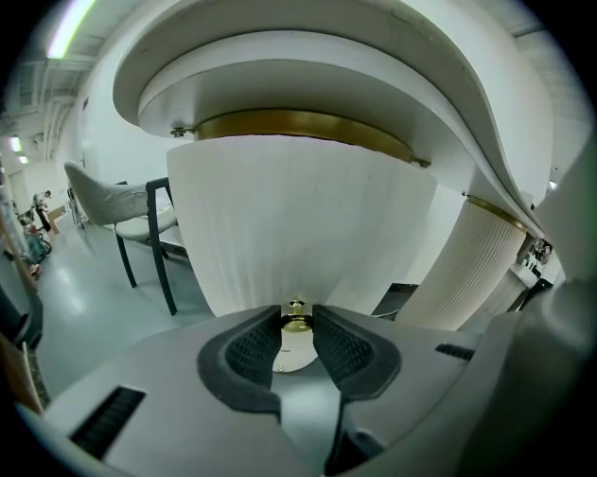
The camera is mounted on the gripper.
**Question:** Find the distance between pixel x=250, y=118 and the camera. (in m) Number only.
**Answer:** 0.093

**Question:** What's the camera depth reading for the brass knob? (in m) Number only.
**Answer:** 0.099

